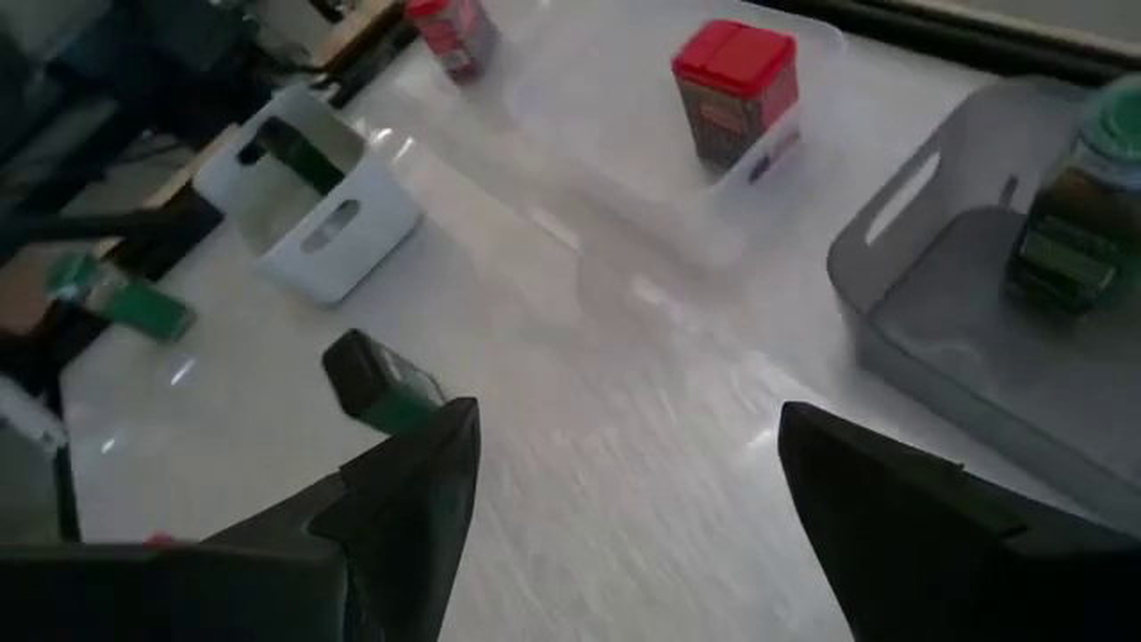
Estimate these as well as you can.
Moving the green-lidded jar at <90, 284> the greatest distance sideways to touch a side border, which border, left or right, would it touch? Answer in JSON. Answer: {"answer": "right"}
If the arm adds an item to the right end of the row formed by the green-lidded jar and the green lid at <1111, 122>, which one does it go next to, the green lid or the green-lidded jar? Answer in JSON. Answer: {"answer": "the green lid"}
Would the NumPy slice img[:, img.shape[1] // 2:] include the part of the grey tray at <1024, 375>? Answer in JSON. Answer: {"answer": "yes"}
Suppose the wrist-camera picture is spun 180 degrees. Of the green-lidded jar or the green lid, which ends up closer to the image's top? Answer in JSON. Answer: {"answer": "the green-lidded jar"}
